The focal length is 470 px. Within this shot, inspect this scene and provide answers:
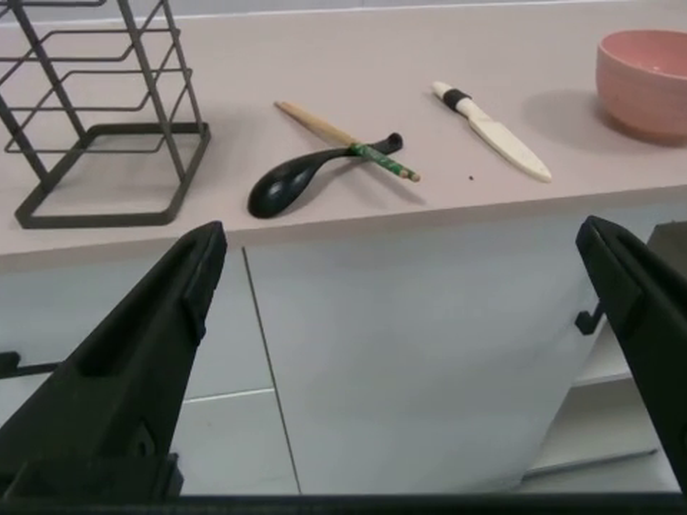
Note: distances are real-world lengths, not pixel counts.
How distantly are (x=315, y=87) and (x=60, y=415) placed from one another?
0.539m

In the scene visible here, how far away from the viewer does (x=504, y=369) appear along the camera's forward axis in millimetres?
565

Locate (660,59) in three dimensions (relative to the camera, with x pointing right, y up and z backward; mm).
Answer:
(346, 217, -488)

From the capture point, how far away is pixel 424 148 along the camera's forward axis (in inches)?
17.45

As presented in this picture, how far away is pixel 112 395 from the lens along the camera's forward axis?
7.7 cm

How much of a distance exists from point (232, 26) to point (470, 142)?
504 millimetres

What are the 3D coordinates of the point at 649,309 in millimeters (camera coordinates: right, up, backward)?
(65, -11, -95)

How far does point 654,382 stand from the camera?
9.3 cm

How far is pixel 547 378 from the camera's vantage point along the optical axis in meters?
0.595

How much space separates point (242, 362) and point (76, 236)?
7.74 inches

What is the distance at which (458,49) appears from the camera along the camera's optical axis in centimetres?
66.1

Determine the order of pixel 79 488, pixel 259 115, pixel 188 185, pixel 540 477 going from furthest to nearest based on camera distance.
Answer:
pixel 540 477, pixel 259 115, pixel 188 185, pixel 79 488

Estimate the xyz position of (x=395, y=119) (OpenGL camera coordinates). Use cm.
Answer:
(5.6, 14.6, -49.4)

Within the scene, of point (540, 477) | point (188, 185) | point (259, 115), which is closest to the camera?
point (188, 185)

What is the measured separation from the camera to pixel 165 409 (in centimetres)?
9.4

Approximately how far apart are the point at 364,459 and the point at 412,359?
24.2 cm

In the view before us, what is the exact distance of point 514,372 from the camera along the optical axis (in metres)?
0.574

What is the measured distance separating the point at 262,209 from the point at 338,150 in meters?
0.088

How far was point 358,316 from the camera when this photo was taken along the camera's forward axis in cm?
45.7

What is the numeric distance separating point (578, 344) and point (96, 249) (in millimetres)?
520

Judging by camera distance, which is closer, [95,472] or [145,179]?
[95,472]

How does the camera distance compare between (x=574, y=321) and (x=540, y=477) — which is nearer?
(x=574, y=321)

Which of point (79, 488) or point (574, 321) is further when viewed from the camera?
point (574, 321)
